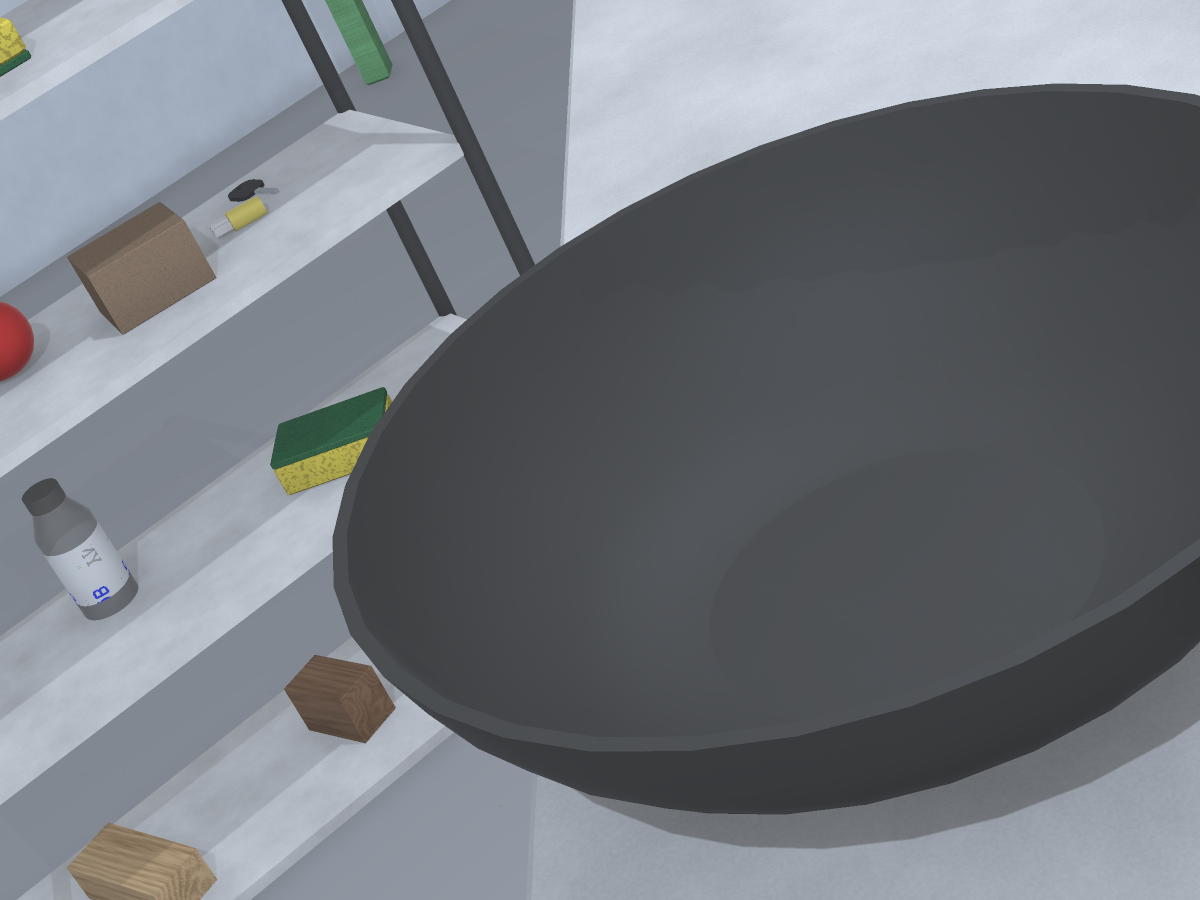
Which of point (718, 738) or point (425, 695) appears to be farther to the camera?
point (425, 695)

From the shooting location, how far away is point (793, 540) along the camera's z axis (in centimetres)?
42.3

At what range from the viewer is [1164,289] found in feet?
1.350

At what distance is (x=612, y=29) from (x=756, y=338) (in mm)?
277

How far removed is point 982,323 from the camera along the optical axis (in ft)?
1.446

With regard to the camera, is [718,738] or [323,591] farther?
[323,591]

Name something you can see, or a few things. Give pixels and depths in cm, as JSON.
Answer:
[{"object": "bowl", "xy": [812, 464], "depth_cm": 44.1}]

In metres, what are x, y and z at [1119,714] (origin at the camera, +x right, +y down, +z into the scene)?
(0.090, 0.046, 0.355)

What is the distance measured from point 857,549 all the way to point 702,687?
0.045m

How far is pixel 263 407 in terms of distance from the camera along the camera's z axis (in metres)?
2.305

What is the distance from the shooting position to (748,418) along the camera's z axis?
0.451 m

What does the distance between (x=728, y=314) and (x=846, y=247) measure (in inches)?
1.18

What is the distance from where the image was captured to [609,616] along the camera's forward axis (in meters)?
0.417

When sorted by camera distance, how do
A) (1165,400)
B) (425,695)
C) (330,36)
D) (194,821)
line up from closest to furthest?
(425,695)
(1165,400)
(194,821)
(330,36)

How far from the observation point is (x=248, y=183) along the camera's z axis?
164.7cm

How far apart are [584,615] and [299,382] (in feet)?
6.361

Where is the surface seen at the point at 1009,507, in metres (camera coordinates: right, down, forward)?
(0.081, 0.011, 0.405)

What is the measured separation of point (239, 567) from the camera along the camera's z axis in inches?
62.82
